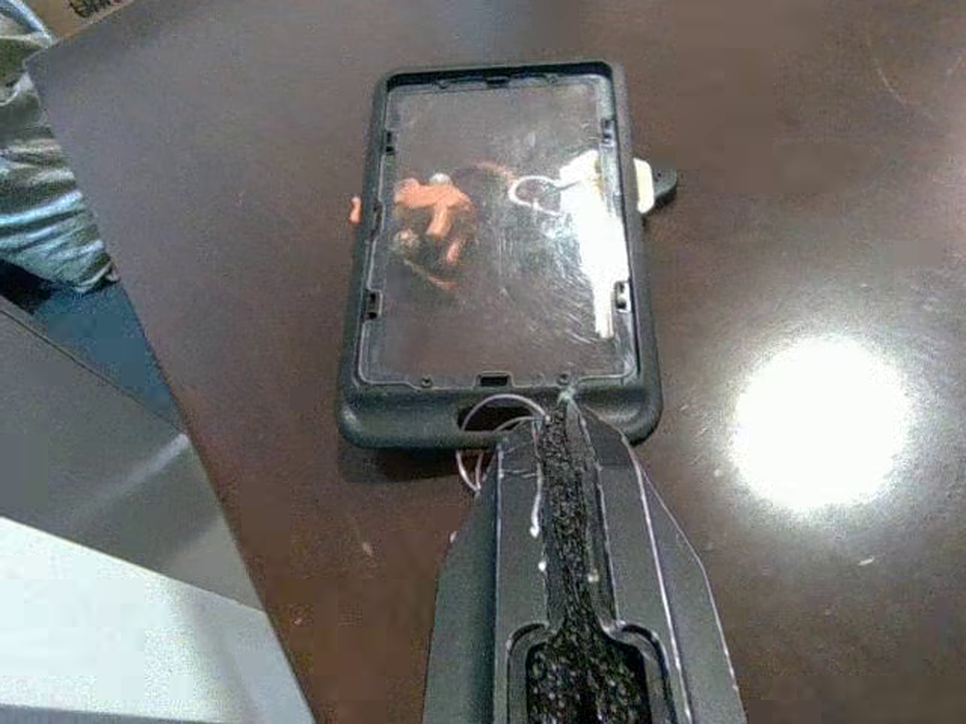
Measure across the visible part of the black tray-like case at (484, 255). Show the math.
True size ≈ 6.7 cm
Edges: (354, 260), (645, 250)
Size in the image = √((645 − 354)² + (260 − 250)²) = 291 px
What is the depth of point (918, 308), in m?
0.125
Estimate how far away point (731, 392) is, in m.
0.124
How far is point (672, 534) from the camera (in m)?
0.074
